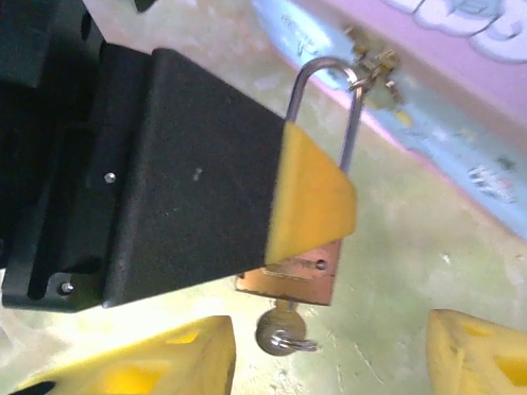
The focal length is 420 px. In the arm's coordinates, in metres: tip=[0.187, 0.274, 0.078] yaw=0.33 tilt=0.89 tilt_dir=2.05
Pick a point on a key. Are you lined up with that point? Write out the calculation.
Key: pixel (279, 331)
Going straight down, the gripper lands at: (364, 345)
Gap right in the image ≈ -0.023 m
Gap up in the image ≈ 0.004 m
Image right, in the arm's axes = (cos(yaw), sin(yaw)) = (cos(0.33), sin(0.33)) = (0.946, 0.324)
Image up, in the arm's axes = (-sin(yaw), cos(yaw)) = (-0.324, 0.946)
Move = gap right × image right + gap up × image up = -0.023 × (0.946, 0.324) + 0.004 × (-0.324, 0.946) = (-0.023, -0.004) m
New position = tip + move = (0.187, 0.274) + (-0.023, -0.004) = (0.164, 0.270) m
Length of the move = √((-0.023)² + (-0.004)²) = 0.023 m
Lined up (within 0.02 m)? 0.023 ≥ 0.02, so no
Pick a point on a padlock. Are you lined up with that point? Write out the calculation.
Padlock: pixel (293, 281)
Going straight down, the gripper lands at: (364, 345)
Gap right in the image ≈ -0.015 m
Gap up in the image ≈ 0.016 m
Image right, in the arm's axes = (cos(yaw), sin(yaw)) = (cos(0.33), sin(0.33)) = (0.946, 0.324)
Image up, in the arm's axes = (-sin(yaw), cos(yaw)) = (-0.324, 0.946)
Move = gap right × image right + gap up × image up = -0.015 × (0.946, 0.324) + 0.016 × (-0.324, 0.946) = (-0.019, 0.010) m
New position = tip + move = (0.187, 0.274) + (-0.019, 0.010) = (0.168, 0.284) m
Length of the move = √((-0.019)² + 0.010²) = 0.021 m
Lined up (within 0.02 m)? 0.021 ≥ 0.02, so no
